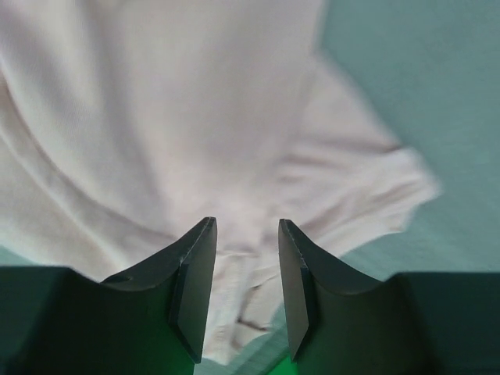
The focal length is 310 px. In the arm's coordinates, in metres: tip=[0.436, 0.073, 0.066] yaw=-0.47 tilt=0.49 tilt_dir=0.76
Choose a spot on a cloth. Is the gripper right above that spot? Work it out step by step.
Cloth: pixel (155, 116)
Where the gripper would land: (232, 181)
Offset right in the picture: about -0.043 m
Offset up in the picture: about 0.043 m
Picture right, in the arm's axes = (cos(yaw), sin(yaw)) = (cos(-0.47), sin(-0.47)) = (0.892, -0.453)
Picture up, in the arm's axes = (-sin(yaw), cos(yaw)) = (0.453, 0.892)
Move = offset right * picture right + offset up * picture up = -0.043 * (0.892, -0.453) + 0.043 * (0.453, 0.892) = (-0.019, 0.058) m
Target = tip + move = (0.436, 0.073) + (-0.019, 0.058) = (0.417, 0.131) m
Length of the move = sqrt((-0.019)^2 + 0.058^2) = 0.061 m
Lined up (within 0.02 m)? 0.061 >= 0.02, so no
